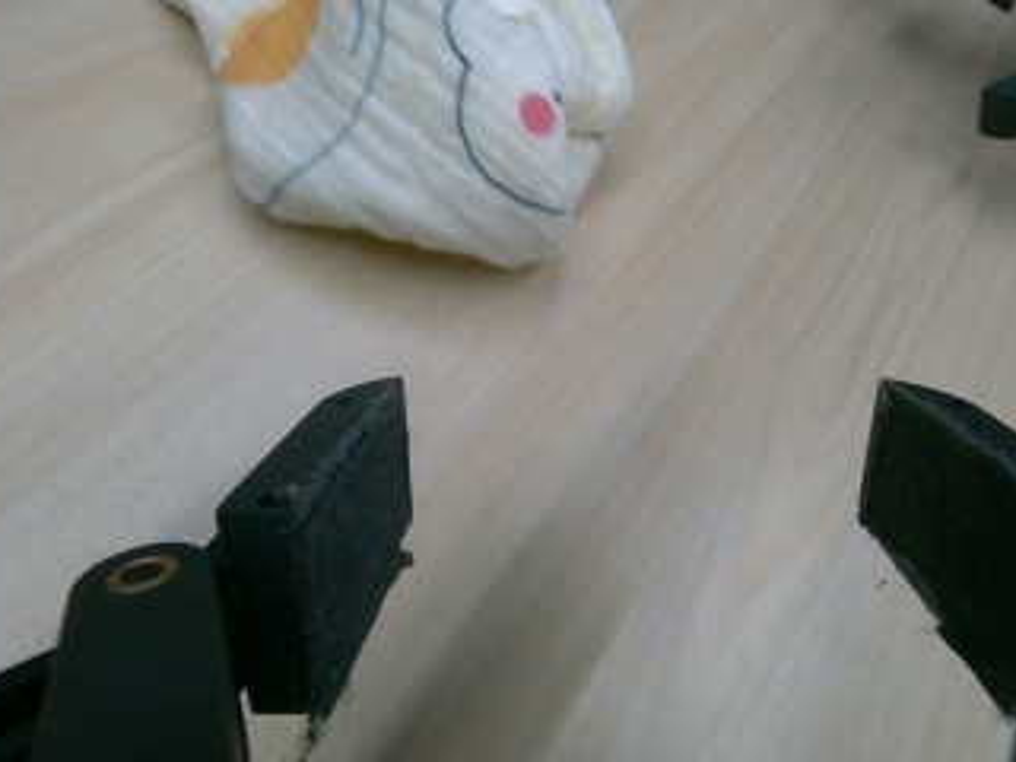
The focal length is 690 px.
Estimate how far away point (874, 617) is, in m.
0.157
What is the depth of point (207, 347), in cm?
14.0
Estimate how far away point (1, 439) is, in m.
0.122
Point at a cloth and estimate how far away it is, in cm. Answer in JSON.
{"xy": [420, 112], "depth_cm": 13.9}
